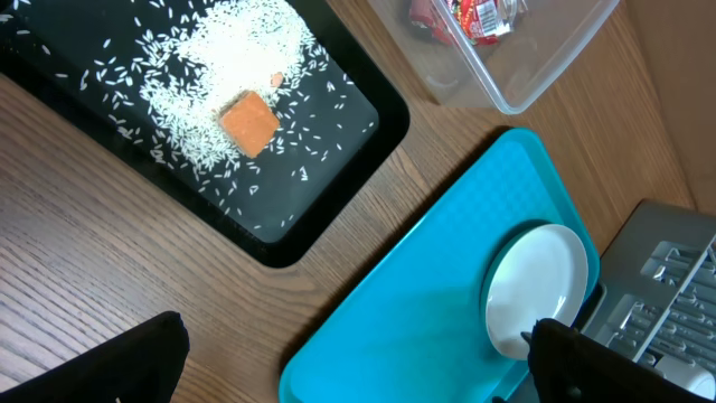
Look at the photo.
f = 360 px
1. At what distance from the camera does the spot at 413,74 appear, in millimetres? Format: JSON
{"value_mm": 364}
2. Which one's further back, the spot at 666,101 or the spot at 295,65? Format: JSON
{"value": "spot at 666,101"}
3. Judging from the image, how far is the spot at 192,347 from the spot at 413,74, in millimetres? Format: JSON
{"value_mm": 331}
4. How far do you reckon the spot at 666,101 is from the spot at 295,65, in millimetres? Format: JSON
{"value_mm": 557}
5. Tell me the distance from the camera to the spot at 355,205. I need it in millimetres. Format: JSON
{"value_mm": 364}
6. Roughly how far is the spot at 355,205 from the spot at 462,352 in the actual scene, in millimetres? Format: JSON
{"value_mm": 250}
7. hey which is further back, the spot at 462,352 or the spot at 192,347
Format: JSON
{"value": "spot at 462,352"}
